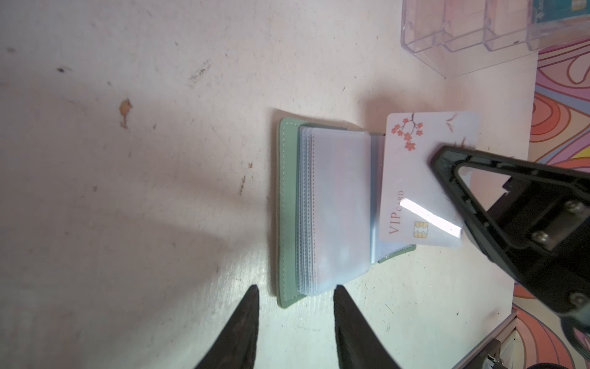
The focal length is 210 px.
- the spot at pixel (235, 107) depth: 10.7 centimeters
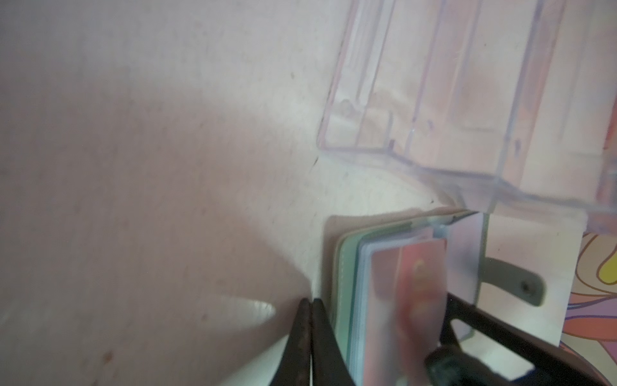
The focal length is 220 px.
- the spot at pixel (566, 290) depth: 40.9 centimeters
